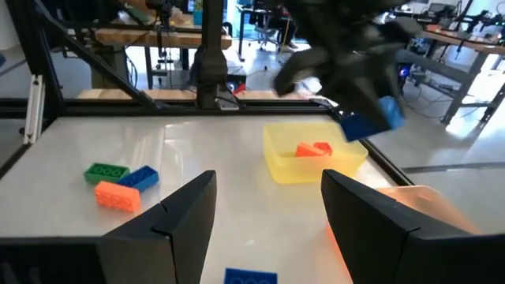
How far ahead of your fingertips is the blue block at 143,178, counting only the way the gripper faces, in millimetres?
281 mm more.
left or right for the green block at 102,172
My answer: left.
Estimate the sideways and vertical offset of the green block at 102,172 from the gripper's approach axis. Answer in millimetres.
It's 263 mm to the left and 149 mm down.
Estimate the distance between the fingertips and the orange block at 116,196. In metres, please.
Around 0.351 m to the orange block at 116,196.
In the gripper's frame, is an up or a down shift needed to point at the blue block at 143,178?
In the tool frame, pointing straight at the blue block at 143,178 requires the gripper to move down.
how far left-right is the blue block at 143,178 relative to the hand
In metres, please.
I'd say 0.191 m to the left.
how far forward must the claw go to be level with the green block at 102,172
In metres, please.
About 0.290 m.
